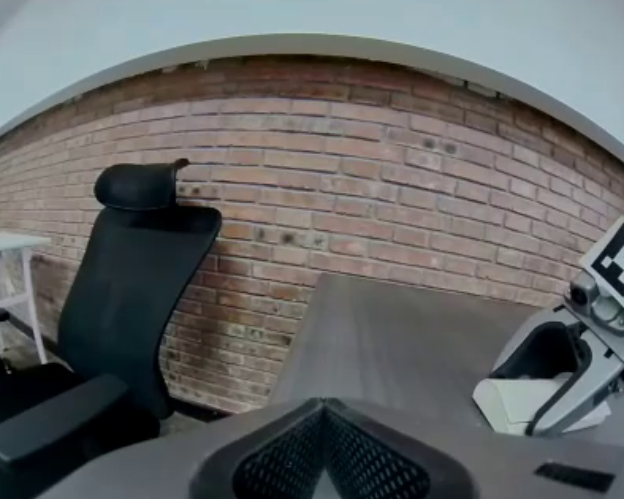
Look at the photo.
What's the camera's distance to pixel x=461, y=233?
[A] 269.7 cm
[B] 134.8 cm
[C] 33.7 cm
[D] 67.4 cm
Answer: D
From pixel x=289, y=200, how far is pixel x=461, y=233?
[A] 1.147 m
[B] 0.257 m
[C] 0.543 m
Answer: C
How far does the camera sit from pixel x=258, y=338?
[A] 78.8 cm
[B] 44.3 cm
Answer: A
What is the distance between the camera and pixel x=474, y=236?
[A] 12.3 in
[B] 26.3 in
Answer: B
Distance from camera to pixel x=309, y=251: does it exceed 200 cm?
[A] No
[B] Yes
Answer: A
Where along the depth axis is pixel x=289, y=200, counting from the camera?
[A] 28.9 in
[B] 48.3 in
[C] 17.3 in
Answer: A
